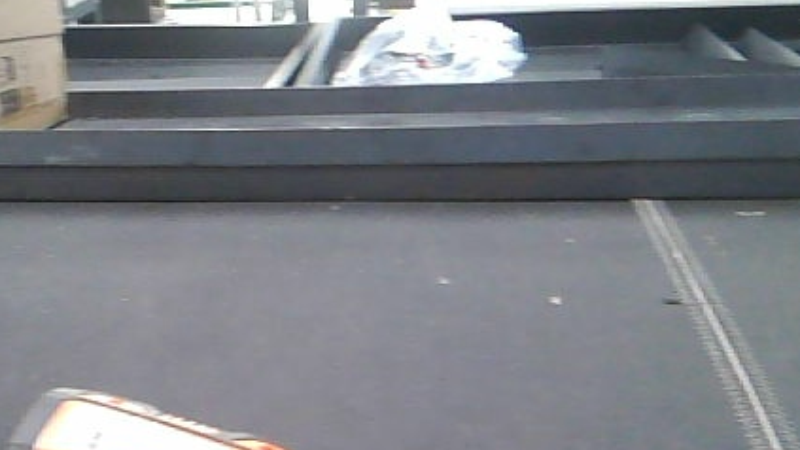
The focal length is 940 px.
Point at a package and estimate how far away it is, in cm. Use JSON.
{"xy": [420, 46], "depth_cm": 157.7}
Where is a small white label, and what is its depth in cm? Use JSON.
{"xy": [106, 433], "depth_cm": 30.6}
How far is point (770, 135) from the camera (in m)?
0.869
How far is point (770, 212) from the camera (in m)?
0.869
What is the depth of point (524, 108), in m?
1.140
